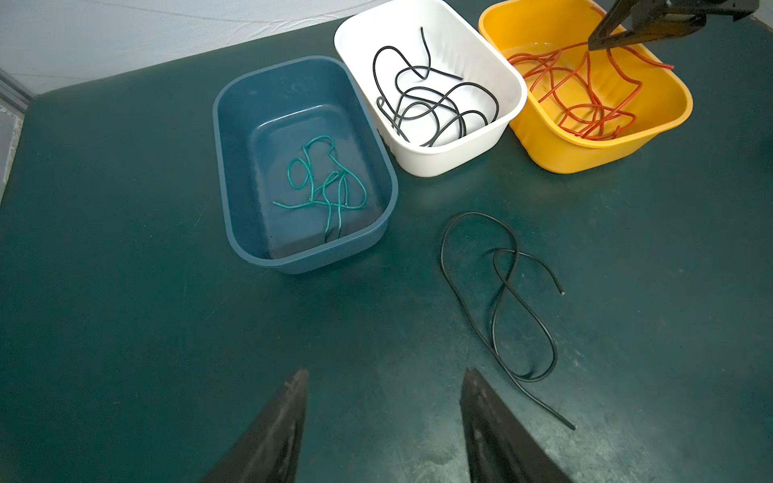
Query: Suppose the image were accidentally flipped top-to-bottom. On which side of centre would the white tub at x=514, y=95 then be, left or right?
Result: right
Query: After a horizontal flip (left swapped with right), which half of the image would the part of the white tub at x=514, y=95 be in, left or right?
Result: left
